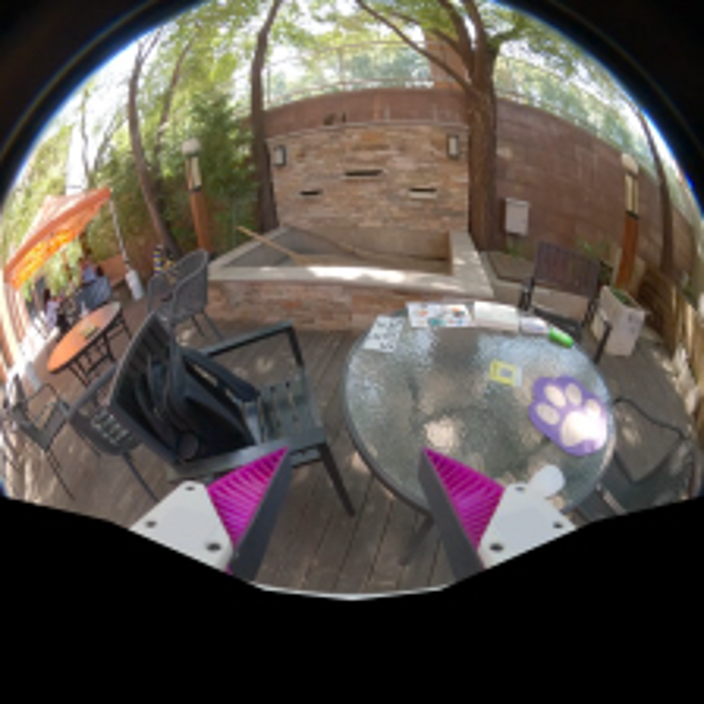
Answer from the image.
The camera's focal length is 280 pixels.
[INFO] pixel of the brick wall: (378, 158)
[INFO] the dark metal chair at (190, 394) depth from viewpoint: 2 ft
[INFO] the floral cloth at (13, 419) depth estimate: Can't see any floral cloth
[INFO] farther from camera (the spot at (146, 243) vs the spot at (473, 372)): The spot at (146, 243)
